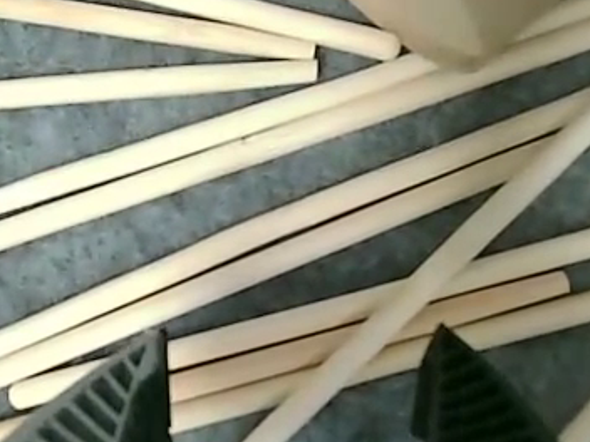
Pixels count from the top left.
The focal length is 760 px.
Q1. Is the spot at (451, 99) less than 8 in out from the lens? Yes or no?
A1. yes

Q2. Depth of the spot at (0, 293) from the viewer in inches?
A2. I'd say 5.6 in.

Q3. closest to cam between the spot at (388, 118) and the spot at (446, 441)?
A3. The spot at (446, 441), I think.

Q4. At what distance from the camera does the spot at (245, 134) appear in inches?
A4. Depth: 5.5 in.

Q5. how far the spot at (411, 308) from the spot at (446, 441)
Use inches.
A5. Looks like 1.3 in.

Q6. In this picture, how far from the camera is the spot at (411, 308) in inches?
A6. About 5.2 in.

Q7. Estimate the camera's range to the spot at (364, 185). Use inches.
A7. Maybe 5.4 in.

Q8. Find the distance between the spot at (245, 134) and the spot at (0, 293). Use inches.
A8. I'd say 2.2 in.

